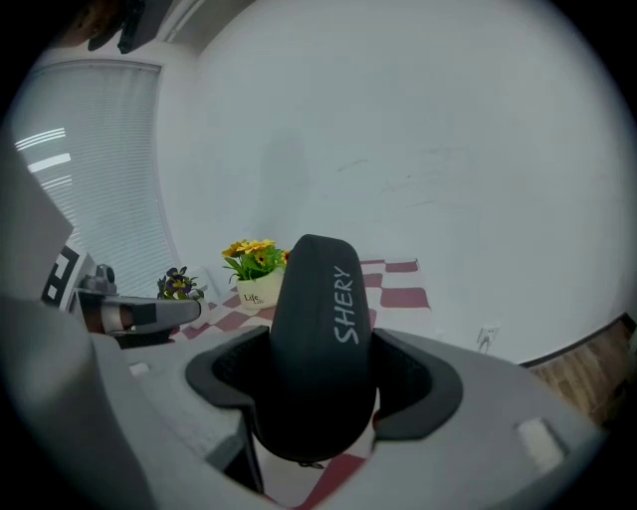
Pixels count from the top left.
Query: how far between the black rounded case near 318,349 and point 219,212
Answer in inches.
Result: approx. 36 inches
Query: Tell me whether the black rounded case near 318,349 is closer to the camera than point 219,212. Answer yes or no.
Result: yes
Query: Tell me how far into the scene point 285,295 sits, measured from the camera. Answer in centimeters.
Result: approx. 10 centimeters
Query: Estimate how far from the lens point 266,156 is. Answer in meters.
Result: approx. 0.52 meters
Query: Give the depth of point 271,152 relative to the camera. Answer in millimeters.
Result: approx. 503 millimeters
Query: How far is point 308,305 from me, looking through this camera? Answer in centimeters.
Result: approx. 9 centimeters
